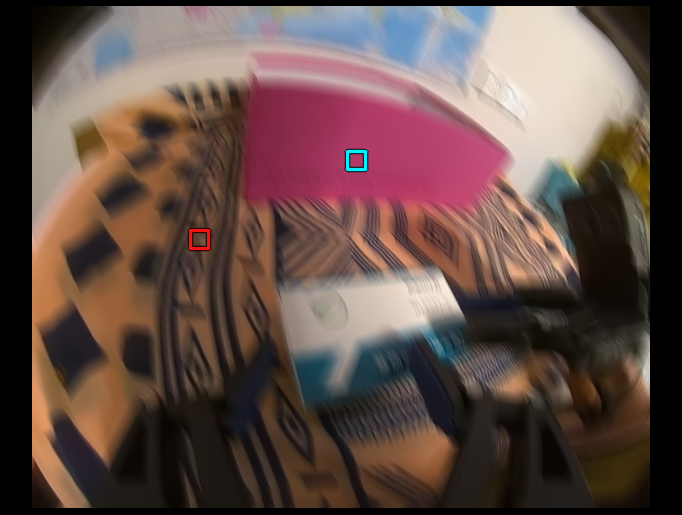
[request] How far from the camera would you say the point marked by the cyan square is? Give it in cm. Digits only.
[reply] 18.1
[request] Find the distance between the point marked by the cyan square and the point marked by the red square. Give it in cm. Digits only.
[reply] 13.9
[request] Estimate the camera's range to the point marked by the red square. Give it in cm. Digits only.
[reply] 15.0
